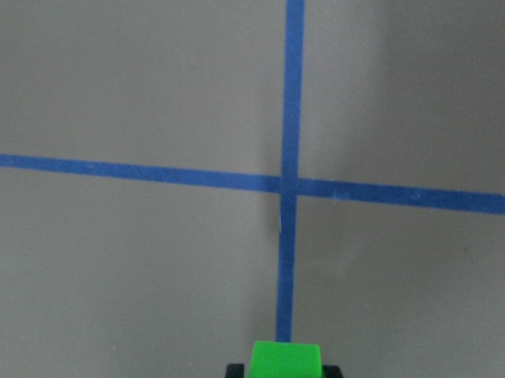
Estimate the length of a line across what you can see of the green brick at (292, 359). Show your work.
Physical span ≈ 3.0 cm
Opposite edges: (250, 359), (320, 359)
Span in pixels = 320 − 250 = 70 px
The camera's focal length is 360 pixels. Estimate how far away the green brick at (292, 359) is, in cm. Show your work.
Distance from the camera = focal length × physical span ÷ span in pixels = 360 × 3.0 ÷ 70 = 15.4 cm
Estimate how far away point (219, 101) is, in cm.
21.6
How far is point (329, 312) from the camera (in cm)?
21.7
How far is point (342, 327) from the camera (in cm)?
21.6
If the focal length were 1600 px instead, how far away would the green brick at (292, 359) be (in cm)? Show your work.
Distance from the camera = focal length × physical span ÷ span in pixels = 1600 × 3.0 ÷ 70 = 68.6 cm
